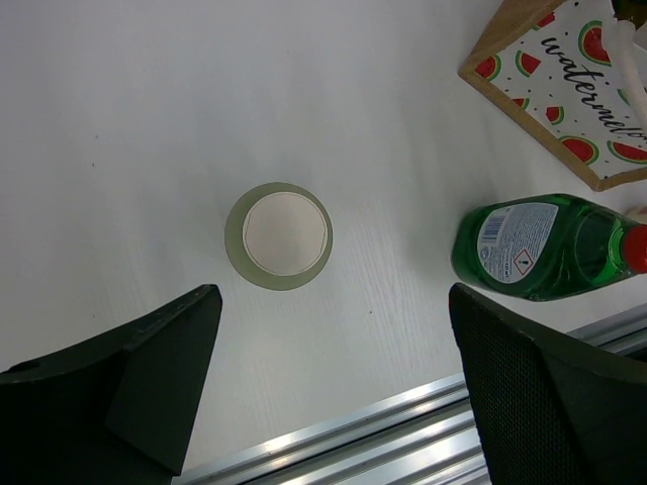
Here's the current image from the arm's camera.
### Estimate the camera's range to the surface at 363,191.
38.9 centimeters

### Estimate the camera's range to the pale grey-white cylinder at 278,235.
21.5 centimeters

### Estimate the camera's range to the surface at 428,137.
40.8 centimeters

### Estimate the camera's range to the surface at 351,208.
38.6 centimeters

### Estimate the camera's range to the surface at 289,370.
36.6 centimeters

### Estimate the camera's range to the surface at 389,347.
39.0 centimeters

